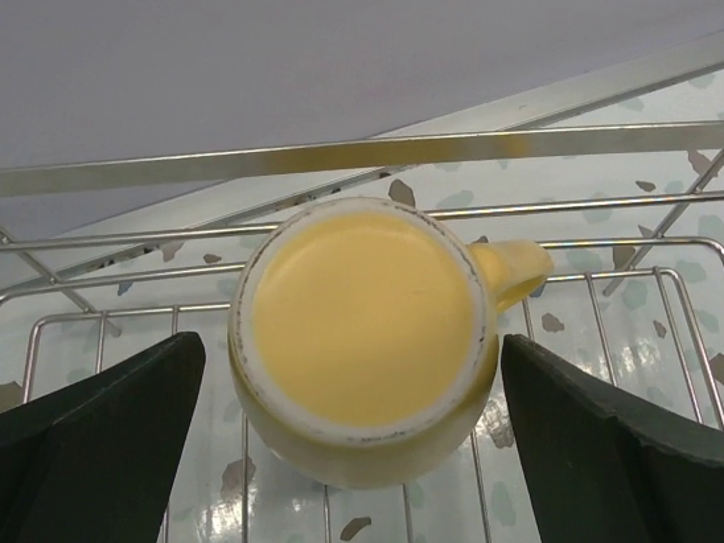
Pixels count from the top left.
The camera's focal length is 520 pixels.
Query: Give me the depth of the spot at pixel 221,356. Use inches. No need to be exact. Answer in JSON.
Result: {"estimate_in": 9}
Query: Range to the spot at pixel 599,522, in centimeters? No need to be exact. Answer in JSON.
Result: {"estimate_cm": 9}
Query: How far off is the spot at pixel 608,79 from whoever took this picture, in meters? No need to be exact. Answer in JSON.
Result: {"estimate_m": 0.29}
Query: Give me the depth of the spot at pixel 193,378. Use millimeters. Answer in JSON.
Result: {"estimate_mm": 145}
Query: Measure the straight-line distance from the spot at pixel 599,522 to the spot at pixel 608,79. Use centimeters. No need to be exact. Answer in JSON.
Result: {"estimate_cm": 27}
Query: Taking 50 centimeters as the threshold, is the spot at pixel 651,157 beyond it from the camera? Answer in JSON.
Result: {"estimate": false}
